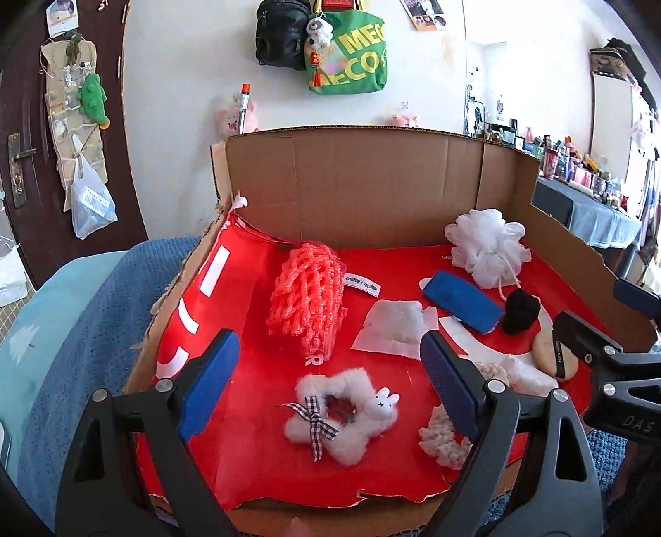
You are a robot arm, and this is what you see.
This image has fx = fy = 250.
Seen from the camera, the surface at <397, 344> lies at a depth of 16.2 cm.
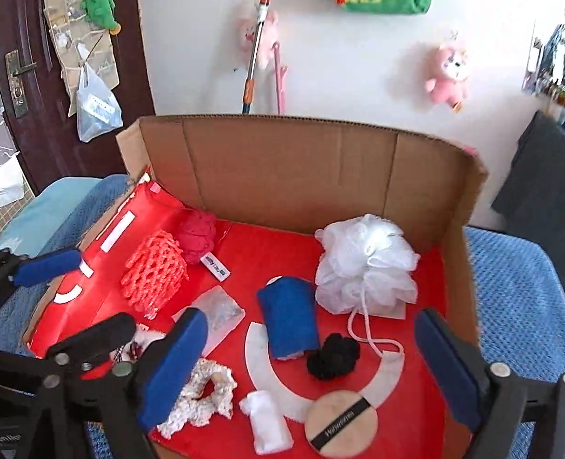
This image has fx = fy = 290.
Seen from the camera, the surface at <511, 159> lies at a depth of 91.8 cm.
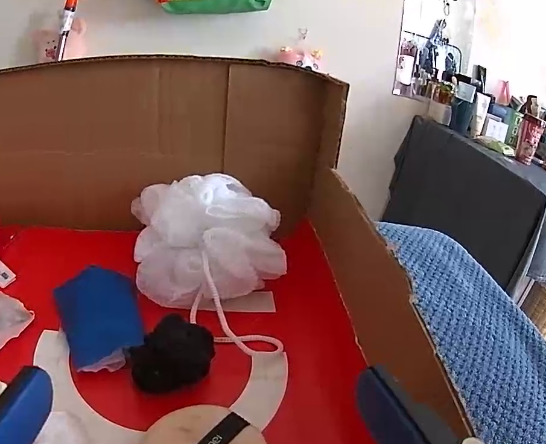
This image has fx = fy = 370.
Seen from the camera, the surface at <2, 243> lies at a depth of 23.5 cm.
